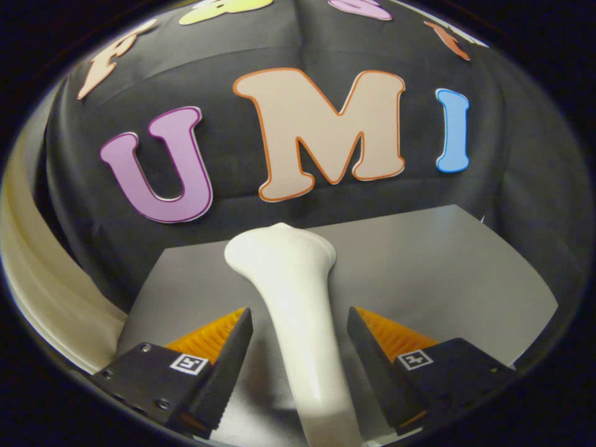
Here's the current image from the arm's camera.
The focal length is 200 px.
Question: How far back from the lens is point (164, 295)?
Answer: About 23.3 centimetres

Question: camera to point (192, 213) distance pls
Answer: About 44.5 centimetres

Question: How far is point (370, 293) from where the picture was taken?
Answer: About 21.1 centimetres

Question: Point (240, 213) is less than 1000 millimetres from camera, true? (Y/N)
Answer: Y

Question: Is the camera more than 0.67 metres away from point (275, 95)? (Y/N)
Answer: N

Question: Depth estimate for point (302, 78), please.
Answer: About 28.8 centimetres

